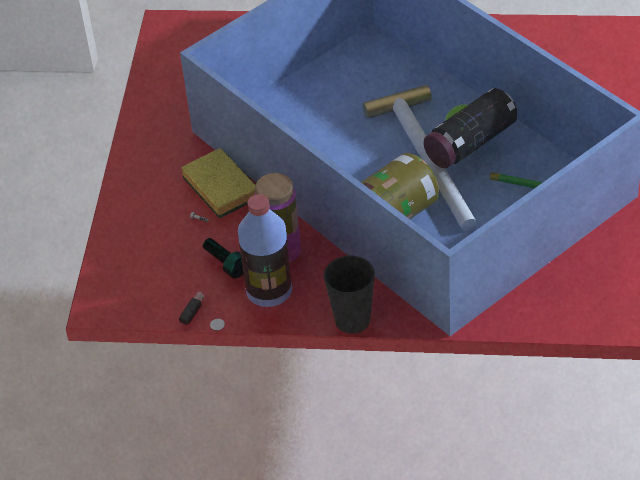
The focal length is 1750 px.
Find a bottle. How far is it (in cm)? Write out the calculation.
Position in the image: (264, 254)
Edges: (241, 253), (287, 247)
Size in the image = sqrt((287 - 241)**2 + (253 - 247)**2) = 46 px
True size ~ 6.6 cm
Depth = focal length * true size / size in the image = 1750 * 6.6 / 46 = 251.1 cm
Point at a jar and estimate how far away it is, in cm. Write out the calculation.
Position in the image: (470, 128)
Edges: (429, 157), (511, 99)
Size in the image = sqrt((511 - 429)**2 + (157 - 99)**2) = 100 px
True size ~ 15.7 cm
Depth = focal length * true size / size in the image = 1750 * 15.7 / 100 = 274.8 cm
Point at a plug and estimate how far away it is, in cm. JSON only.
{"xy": [191, 308], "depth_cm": 256.1}
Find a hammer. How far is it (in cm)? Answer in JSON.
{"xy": [417, 140], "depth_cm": 275.4}
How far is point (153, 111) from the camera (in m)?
2.877
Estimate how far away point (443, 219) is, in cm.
266.6
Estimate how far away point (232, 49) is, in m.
2.779
